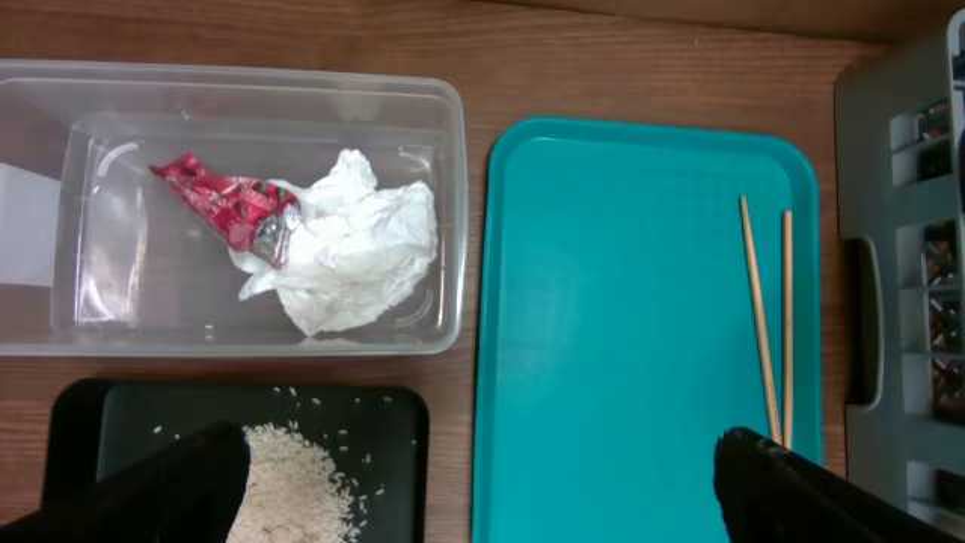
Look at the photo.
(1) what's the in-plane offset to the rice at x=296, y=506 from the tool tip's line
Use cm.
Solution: 14.9 to the left / 26.4 down
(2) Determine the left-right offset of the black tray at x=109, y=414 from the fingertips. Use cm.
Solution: 29.8 to the left
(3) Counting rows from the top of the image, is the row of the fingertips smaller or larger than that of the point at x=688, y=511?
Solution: smaller
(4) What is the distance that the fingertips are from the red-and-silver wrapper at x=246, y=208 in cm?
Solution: 32.4
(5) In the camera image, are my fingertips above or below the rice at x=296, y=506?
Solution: above
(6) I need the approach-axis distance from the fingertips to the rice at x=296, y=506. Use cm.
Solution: 19.5
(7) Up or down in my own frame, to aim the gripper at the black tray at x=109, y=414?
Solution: down
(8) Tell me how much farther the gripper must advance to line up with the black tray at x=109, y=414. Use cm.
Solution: 22.5
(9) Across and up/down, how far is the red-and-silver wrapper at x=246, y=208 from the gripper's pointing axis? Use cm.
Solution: 17.4 to the left / 4.3 down
